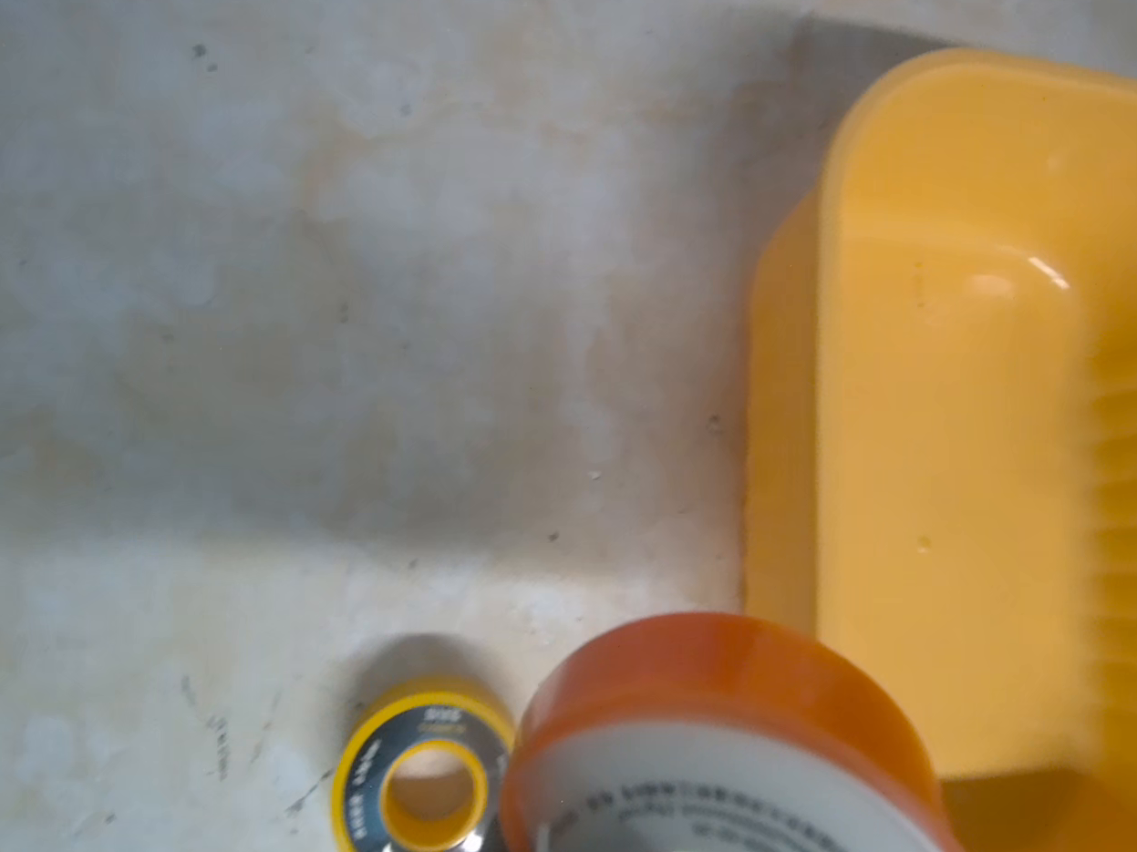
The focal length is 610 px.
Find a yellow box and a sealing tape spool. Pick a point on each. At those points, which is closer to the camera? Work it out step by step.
Yellow box: at (1039, 493), depth: about 22.9 cm
Sealing tape spool: at (711, 739), depth: about 6.8 cm
Depths: 6.8 < 22.9
Answer: sealing tape spool
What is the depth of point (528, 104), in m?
0.21
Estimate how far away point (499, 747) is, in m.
0.17
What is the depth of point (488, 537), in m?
0.20
